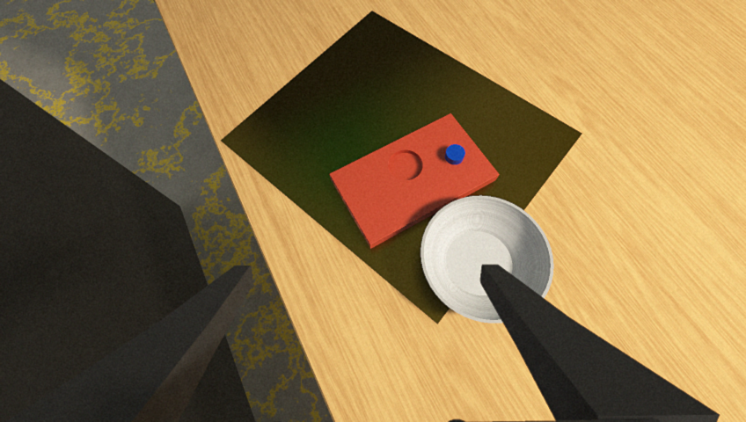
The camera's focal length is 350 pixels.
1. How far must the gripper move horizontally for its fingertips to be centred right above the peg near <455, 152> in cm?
around 20.3 centimetres
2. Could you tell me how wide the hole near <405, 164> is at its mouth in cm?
around 4.1 centimetres
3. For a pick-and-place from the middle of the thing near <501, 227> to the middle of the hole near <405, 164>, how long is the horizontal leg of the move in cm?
around 13.7 centimetres
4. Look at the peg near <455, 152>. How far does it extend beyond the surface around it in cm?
around 1.0 centimetres
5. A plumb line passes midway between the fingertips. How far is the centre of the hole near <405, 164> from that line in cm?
around 17.6 centimetres
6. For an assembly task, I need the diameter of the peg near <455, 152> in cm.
around 2.2 centimetres
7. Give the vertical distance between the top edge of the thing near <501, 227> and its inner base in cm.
around 2.9 centimetres
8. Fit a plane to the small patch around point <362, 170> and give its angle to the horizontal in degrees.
around 0 deg
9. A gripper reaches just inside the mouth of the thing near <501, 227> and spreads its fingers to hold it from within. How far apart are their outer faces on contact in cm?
around 12.2 centimetres
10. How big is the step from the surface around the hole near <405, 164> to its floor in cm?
around 0.7 centimetres
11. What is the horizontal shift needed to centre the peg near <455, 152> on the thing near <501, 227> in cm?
around 12.6 centimetres
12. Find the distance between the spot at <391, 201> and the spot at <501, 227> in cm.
around 12.2 centimetres
